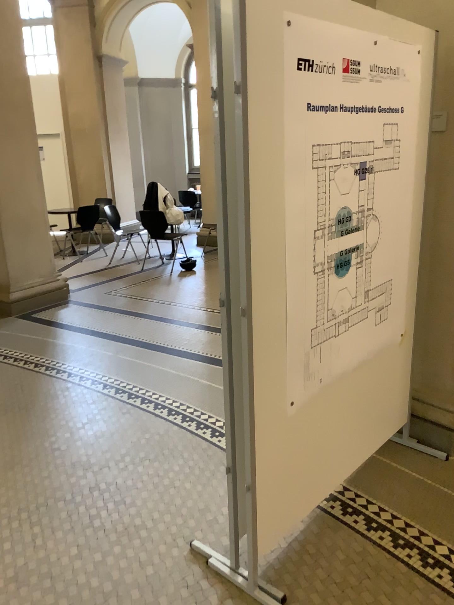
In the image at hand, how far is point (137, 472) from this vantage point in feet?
8.12

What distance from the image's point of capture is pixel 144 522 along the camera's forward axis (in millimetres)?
2143

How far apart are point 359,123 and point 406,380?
1.36 meters

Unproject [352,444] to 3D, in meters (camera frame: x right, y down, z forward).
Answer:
(0.54, 0.62, 2.18)

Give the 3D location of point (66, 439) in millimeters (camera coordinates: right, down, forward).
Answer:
(-892, 766, 2783)

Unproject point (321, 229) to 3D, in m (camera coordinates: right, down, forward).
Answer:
(0.31, -0.24, 1.69)

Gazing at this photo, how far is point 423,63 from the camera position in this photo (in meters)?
2.08

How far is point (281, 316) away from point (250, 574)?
910 mm

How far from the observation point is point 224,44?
4.33 feet

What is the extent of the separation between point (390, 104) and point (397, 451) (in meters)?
1.67

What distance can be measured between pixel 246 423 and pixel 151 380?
2.00m

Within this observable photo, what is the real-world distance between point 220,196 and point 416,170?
111cm

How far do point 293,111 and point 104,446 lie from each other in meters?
2.00

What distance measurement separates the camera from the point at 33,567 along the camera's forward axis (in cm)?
193

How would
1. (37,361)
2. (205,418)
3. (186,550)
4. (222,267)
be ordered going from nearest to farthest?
(222,267)
(186,550)
(205,418)
(37,361)

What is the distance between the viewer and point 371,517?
211 cm

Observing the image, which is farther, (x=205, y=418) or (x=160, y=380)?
(x=160, y=380)

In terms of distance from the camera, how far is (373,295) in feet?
6.78

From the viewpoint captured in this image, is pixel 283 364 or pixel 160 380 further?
pixel 160 380

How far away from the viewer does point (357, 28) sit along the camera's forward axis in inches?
65.0

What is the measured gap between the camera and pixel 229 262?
1.56 meters

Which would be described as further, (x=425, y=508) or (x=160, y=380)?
(x=160, y=380)

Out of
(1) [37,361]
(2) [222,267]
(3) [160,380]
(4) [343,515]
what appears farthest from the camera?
(1) [37,361]
